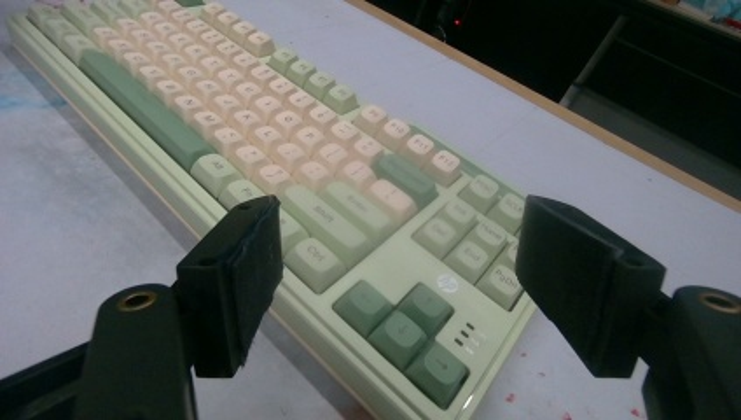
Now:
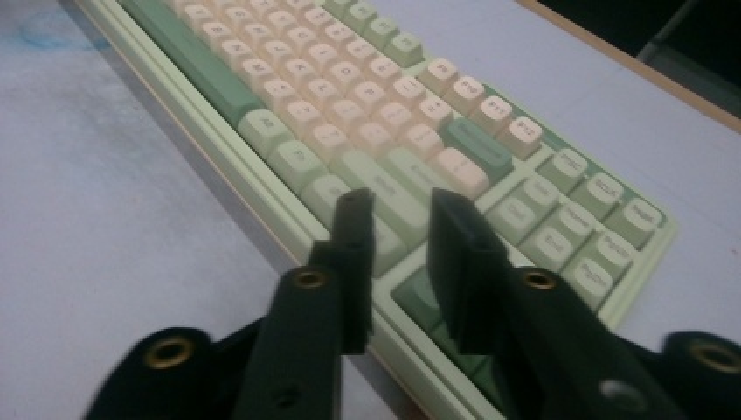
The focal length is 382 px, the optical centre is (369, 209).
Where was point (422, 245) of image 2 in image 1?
[359, 263]
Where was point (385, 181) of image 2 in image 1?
[324, 210]
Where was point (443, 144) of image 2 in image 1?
[375, 177]
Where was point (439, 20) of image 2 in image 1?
[376, 72]
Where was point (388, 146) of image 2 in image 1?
[327, 180]
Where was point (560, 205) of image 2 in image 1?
[478, 223]
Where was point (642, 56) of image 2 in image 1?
[568, 97]
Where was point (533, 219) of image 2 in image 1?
[454, 235]
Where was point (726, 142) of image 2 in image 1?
[624, 166]
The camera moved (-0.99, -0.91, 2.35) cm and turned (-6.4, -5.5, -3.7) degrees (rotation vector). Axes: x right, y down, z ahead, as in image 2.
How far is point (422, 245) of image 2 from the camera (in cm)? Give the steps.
In image 1: (359, 263)
Lens distortion: small
Without the rotation = (359, 263) rotated by (6.4, 5.5, 3.7) degrees = (394, 220)
Shift in x = 394 - 422 = -28 px
Pixels from centre = 394 - 369 = 25 px
Depth = (focal length × move right - pixels from centre × move ahead) / shift = (382 × (-0.99) - 25 × 2.35) / (-28) = (-378.18 - 58.75) / (-28) = -436.93 / (-28) = 15.6 cm
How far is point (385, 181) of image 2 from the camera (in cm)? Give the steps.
In image 1: (324, 210)
Lens distortion: small
Without the rotation = (324, 210) rotated by (6.4, 5.5, 3.7) degrees = (362, 166)
Shift in x = 362 - 385 = -23 px
Pixels from centre = 362 - 369 = -7 px
Depth = (focal length × move right - pixels from centre × move ahead) / shift = (382 × (-0.99) - (-7) × 2.35) / (-23) = (-378.18 - (-16.45)) / (-23) = -361.73 / (-23) = 15.7 cm
